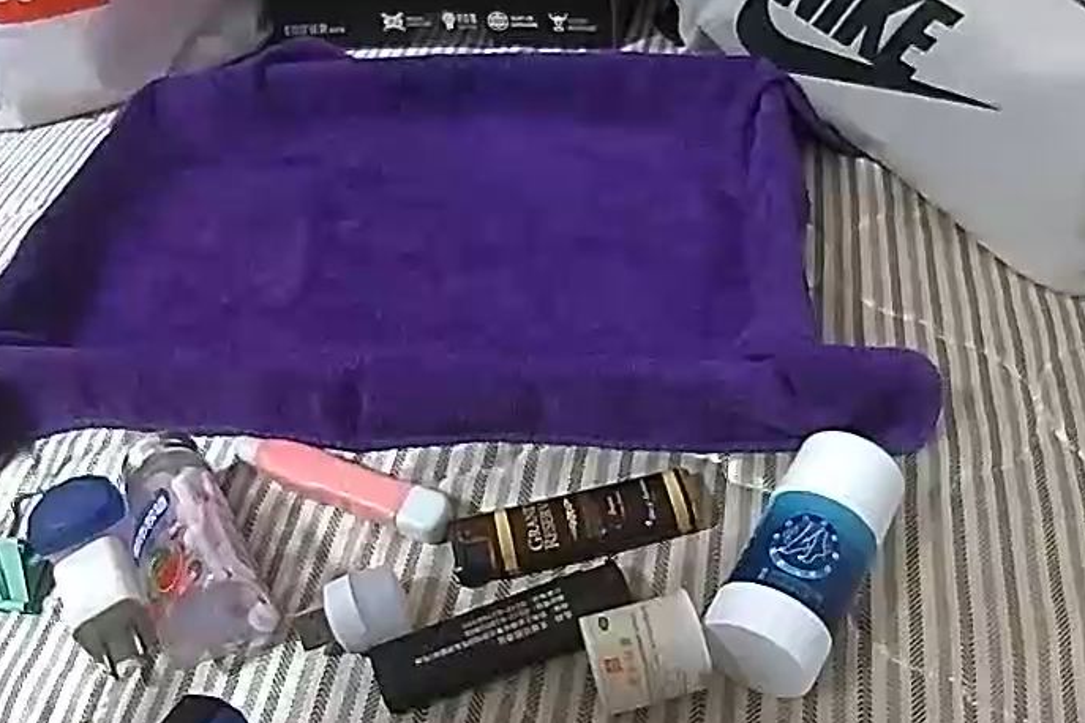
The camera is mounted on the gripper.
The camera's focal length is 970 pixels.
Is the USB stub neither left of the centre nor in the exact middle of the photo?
No.
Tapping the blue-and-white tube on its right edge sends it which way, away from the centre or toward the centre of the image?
Toward the centre.
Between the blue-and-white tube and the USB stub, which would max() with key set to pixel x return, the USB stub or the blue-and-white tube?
The blue-and-white tube.
